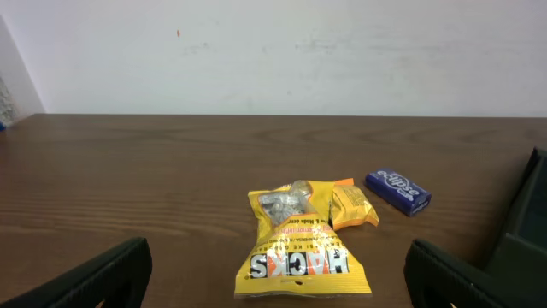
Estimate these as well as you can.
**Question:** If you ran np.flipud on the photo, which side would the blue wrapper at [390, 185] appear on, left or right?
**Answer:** right

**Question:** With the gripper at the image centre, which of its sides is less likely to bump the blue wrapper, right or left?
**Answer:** left

